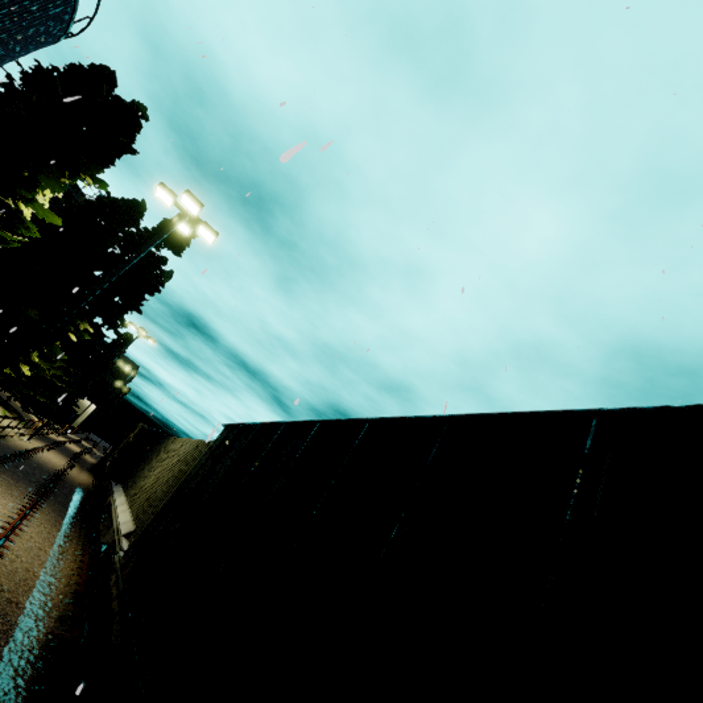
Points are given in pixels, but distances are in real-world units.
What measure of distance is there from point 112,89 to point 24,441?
23.1 m

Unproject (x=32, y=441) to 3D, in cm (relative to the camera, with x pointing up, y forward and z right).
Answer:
(-608, 3166, -2249)

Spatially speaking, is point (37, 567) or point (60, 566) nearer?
point (37, 567)

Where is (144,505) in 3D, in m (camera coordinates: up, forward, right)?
(-3.92, 11.60, -5.38)

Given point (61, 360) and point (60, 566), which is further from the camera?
point (61, 360)

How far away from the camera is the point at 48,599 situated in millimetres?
9320

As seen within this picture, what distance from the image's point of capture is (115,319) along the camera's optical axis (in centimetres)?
3775

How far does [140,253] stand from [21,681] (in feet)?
35.9

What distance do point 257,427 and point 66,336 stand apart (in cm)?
2680

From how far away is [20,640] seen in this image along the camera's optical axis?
24.2ft

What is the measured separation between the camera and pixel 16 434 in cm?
2937

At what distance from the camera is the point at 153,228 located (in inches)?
1243

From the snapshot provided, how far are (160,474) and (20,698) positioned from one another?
739 cm

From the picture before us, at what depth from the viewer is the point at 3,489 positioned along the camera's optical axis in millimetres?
14646

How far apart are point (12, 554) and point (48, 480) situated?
41.3ft

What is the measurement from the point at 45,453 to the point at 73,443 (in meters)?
27.7

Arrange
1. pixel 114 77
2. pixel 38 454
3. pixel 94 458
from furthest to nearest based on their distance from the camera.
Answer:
1. pixel 94 458
2. pixel 38 454
3. pixel 114 77

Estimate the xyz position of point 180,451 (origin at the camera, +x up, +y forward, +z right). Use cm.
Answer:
(-296, 1345, -524)

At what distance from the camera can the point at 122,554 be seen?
8460 mm

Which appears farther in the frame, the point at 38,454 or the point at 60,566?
the point at 38,454

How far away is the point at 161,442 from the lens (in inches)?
736

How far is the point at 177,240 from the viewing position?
32634mm

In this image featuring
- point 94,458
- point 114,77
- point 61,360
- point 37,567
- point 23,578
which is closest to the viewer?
point 23,578
